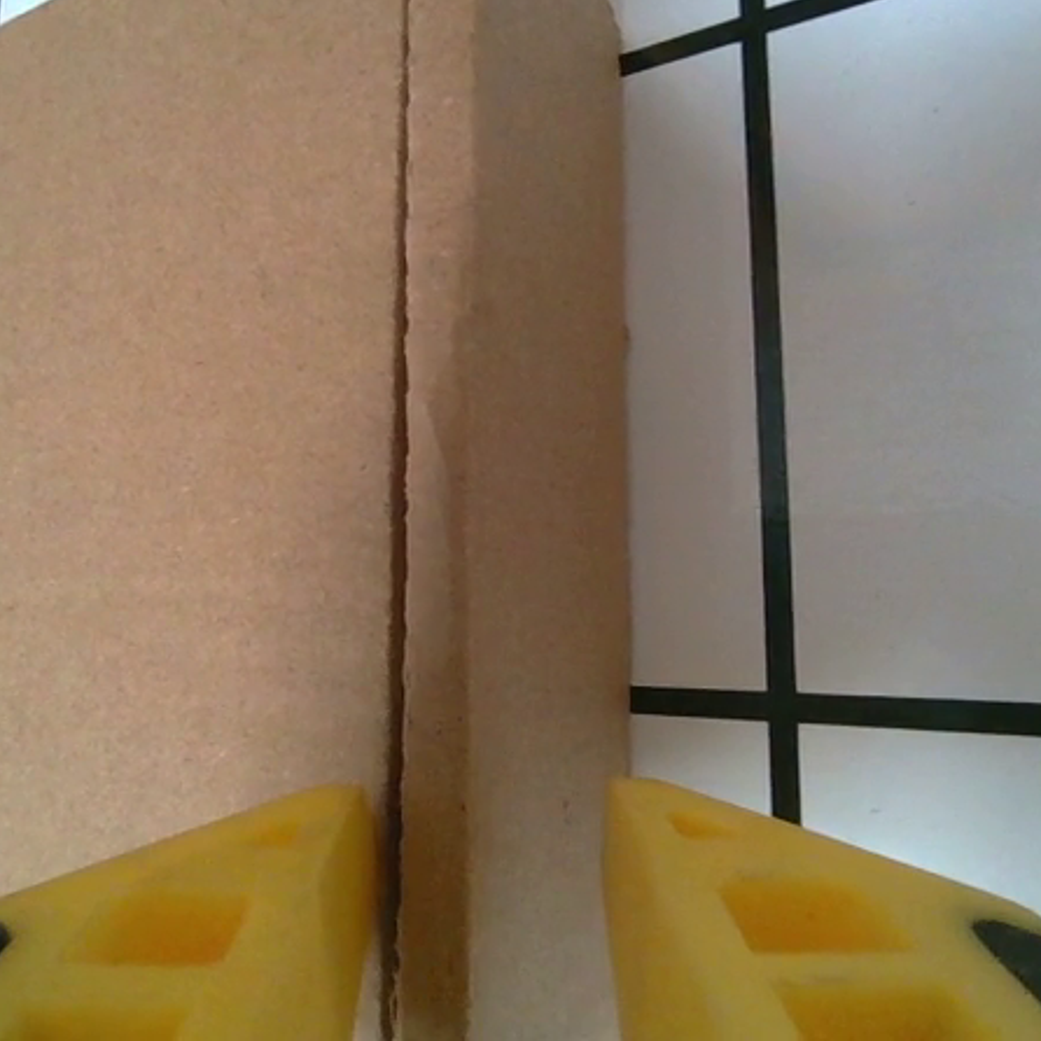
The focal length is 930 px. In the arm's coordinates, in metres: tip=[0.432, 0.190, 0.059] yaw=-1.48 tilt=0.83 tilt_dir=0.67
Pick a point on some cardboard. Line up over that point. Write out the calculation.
Cardboard: at (171, 341)
Going straight down, the gripper lands at: (484, 830)
Gap right in the picture ≈ -0.038 m
Gap up in the picture ≈ 0.058 m
Picture right, in the arm's axes = (cos(yaw), sin(yaw)) = (cos(-1.48), sin(-1.48)) = (0.091, -0.996)
Picture up, in the arm's axes = (-sin(yaw), cos(yaw)) = (0.996, 0.091)
Move = gap right × picture right + gap up × picture up = -0.038 × (0.091, -0.996) + 0.058 × (0.996, 0.091) = (0.054, 0.043) m
Target = tip + move = (0.432, 0.190) + (0.054, 0.043) = (0.486, 0.233) m
Distance to move = √(0.054² + 0.043²) = 0.069 m
Lined up to begin with (within 0.02 m)? 0.069 ≥ 0.02, so no
